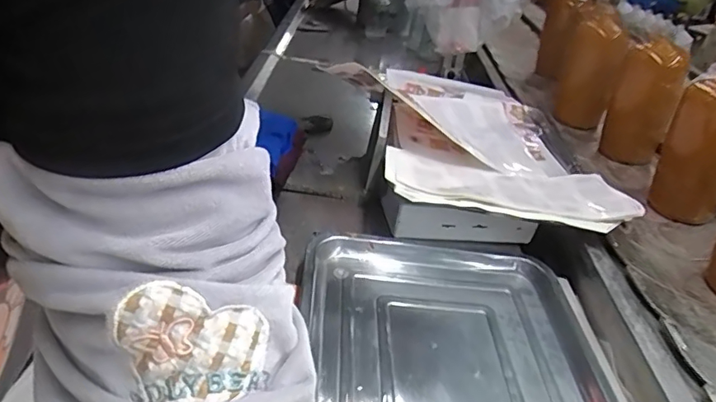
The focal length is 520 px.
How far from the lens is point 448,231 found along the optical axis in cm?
59.8

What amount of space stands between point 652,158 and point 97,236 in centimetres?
80.5

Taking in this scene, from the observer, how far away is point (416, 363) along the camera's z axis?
1.462ft

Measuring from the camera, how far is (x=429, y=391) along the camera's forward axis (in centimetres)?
42.2

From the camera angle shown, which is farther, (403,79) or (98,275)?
(403,79)

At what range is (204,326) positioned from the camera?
0.193 meters

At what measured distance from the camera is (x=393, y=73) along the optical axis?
84.2 cm

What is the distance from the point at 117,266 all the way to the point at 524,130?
0.695 m

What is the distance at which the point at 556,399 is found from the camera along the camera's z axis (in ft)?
1.393

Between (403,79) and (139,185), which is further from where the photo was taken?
(403,79)

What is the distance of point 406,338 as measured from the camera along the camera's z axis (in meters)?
0.468

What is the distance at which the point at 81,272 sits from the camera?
18.7 centimetres

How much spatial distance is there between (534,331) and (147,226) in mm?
401

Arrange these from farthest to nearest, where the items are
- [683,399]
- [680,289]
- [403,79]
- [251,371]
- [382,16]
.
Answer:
1. [382,16]
2. [403,79]
3. [680,289]
4. [683,399]
5. [251,371]

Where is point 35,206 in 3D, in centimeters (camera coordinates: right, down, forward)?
(-11.7, 0.2, 18.9)

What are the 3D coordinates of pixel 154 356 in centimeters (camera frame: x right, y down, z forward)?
(-7.4, 5.6, 18.9)

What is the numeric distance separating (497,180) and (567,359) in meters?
0.234

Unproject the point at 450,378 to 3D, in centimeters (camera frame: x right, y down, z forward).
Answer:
(7.8, 14.9, 43.6)

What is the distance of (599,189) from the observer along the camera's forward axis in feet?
2.004

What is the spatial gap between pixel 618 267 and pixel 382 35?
3.034 ft

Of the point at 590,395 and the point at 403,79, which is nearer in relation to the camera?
the point at 590,395

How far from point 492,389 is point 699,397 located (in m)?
0.164

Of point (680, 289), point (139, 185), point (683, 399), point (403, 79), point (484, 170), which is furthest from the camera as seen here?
point (403, 79)
